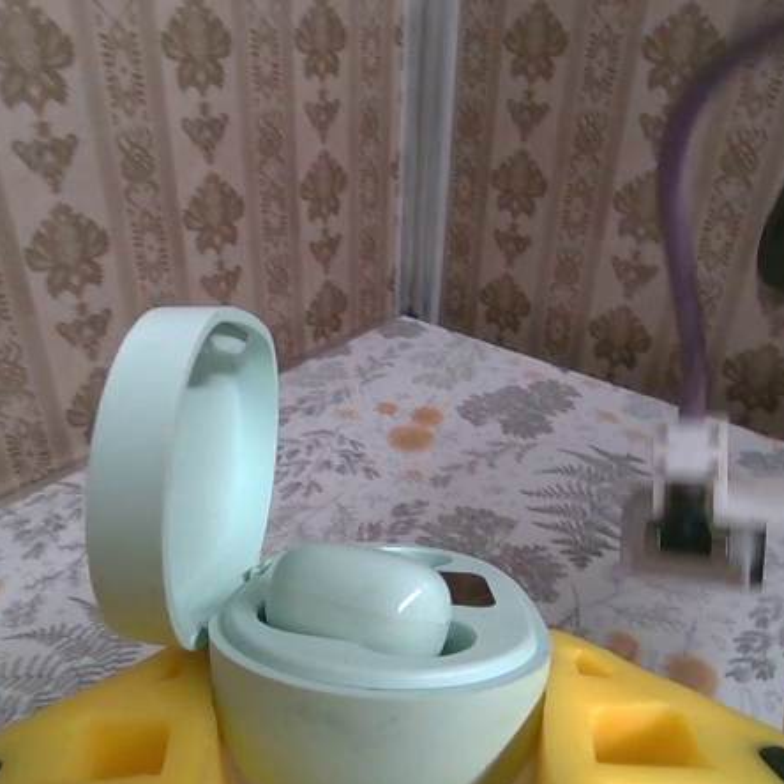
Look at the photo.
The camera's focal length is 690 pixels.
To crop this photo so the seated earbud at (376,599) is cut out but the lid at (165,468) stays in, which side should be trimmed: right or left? right
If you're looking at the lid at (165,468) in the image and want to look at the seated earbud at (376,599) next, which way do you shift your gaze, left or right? right
